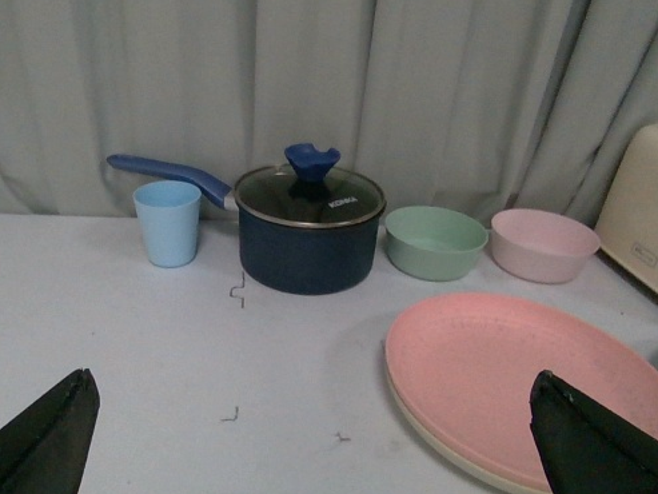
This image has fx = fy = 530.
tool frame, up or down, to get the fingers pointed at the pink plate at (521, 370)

Down.

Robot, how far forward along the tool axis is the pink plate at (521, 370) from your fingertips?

Roughly 0.285 metres.

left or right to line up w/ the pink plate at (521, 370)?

Right.

